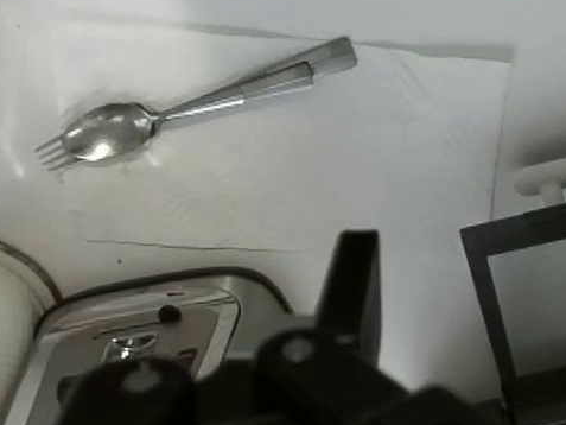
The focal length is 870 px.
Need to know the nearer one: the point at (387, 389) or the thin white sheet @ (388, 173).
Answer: point at (387, 389)
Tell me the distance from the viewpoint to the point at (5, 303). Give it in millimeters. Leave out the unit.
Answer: 609
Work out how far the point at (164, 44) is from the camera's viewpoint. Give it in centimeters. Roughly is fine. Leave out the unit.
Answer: 55
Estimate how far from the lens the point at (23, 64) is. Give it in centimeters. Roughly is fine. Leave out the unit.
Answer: 57
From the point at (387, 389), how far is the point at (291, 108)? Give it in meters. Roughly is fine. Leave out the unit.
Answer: 0.46
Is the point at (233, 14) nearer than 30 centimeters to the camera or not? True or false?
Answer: False.
